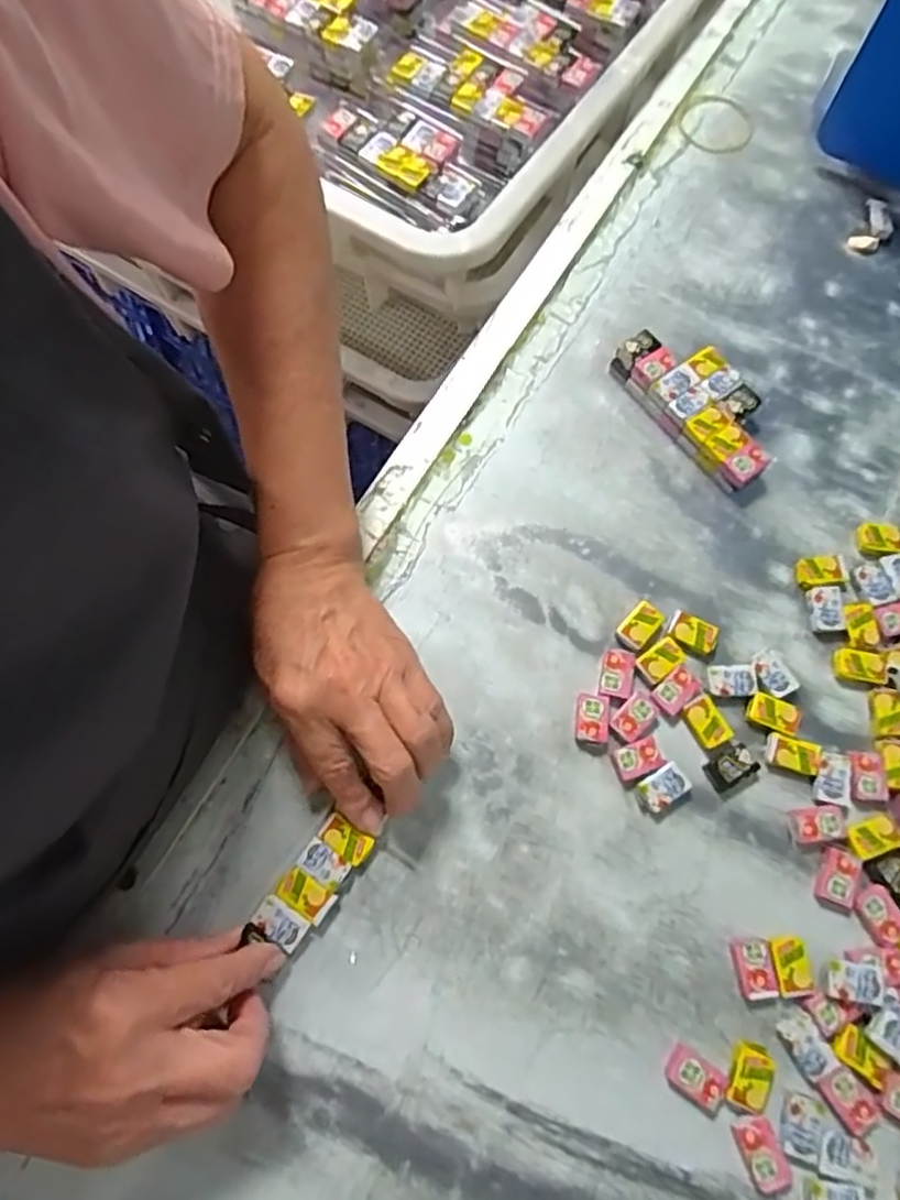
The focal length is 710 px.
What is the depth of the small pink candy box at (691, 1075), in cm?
34.0
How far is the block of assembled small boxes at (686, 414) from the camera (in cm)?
45.5
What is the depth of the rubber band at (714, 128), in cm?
55.5
